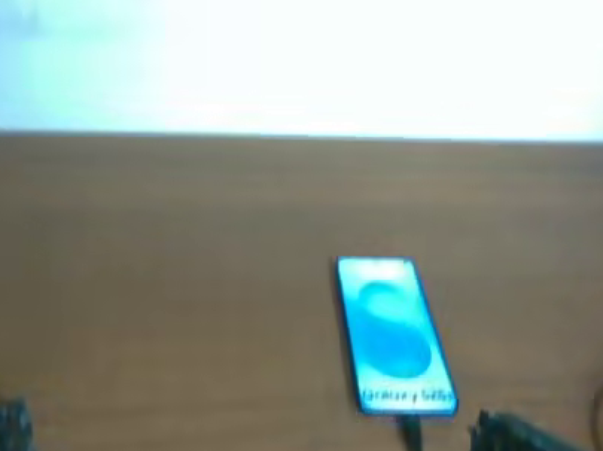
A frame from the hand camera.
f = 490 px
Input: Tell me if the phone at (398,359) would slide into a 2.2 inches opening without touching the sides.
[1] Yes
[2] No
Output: 2
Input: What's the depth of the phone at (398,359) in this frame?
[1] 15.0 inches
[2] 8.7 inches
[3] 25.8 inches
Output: 1
